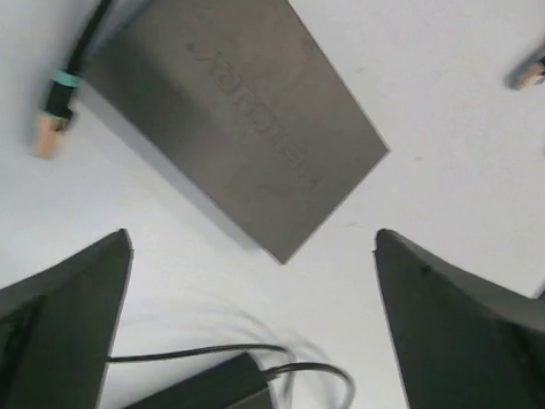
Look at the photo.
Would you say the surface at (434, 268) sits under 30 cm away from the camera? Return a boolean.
true
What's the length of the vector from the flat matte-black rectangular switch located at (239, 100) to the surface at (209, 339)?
16.4 cm
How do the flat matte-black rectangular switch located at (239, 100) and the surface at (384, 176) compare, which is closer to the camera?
the flat matte-black rectangular switch located at (239, 100)
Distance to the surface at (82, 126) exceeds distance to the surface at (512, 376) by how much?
15.0 cm
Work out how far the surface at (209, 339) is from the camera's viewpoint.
30.3 cm
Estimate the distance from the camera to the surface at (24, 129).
21.2 cm
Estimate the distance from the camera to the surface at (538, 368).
6.7 cm
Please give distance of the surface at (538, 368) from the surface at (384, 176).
26.5 cm
